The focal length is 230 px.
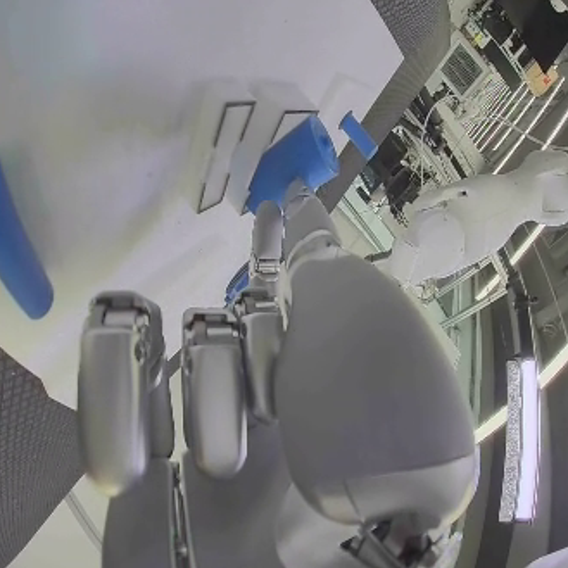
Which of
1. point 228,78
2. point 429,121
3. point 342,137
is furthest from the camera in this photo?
point 429,121

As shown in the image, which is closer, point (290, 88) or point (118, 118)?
point (118, 118)

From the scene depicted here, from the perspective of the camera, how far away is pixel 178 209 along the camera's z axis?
122mm

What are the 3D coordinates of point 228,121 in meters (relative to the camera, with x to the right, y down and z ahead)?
(-0.024, -0.054, 0.086)

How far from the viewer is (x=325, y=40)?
0.349 feet

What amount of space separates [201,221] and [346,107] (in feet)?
0.550

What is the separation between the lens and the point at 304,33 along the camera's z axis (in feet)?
0.305

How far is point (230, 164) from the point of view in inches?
4.41

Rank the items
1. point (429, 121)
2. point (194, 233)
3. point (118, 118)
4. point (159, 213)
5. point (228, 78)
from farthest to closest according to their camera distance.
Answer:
point (429, 121), point (194, 233), point (159, 213), point (228, 78), point (118, 118)

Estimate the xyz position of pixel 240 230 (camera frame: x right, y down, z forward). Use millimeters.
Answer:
(-43, -42, 227)

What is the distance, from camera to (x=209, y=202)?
122mm

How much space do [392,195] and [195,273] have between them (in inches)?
72.43

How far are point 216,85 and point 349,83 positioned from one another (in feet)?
0.462

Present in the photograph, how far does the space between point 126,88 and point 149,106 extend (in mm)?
11

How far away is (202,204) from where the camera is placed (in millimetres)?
117

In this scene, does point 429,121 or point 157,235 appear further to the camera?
point 429,121

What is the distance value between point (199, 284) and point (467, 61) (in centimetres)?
304.7

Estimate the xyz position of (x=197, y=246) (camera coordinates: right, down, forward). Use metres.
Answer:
(-0.067, -0.023, 0.172)

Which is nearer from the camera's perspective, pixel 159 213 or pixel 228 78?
pixel 228 78

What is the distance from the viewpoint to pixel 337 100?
0.176 m

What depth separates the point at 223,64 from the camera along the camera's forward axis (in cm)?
7.7

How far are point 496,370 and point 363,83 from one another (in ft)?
9.498

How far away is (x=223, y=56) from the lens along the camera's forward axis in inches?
2.91
